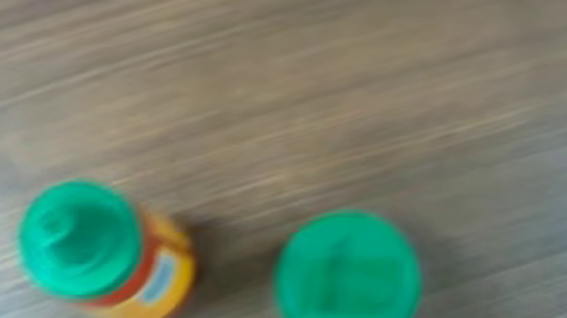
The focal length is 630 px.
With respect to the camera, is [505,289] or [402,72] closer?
[505,289]

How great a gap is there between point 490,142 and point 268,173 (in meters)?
0.14

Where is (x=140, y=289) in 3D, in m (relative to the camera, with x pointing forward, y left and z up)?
(0.246, 0.056, -0.052)

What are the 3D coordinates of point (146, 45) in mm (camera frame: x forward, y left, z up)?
(398, 84, 69)

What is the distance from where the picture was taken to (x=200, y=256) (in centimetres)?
36.5

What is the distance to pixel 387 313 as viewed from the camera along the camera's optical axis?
0.28 meters

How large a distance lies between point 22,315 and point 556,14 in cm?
38.1

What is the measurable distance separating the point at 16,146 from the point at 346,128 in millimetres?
197

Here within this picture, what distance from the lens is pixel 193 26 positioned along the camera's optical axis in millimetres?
403

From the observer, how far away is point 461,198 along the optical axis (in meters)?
0.38

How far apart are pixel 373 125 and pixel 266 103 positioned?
0.220ft

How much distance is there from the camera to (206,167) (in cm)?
37.9

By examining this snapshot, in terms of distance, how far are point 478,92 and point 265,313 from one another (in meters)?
0.19

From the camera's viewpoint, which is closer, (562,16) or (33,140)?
(33,140)

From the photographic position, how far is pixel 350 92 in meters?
0.40

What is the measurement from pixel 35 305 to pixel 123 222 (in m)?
0.17

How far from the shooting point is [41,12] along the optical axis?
40.0cm

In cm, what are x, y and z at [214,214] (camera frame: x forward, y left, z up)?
(37.2, 4.0, -3.3)

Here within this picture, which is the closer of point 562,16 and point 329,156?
point 329,156

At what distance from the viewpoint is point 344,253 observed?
284mm

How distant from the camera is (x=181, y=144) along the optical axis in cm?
38.2
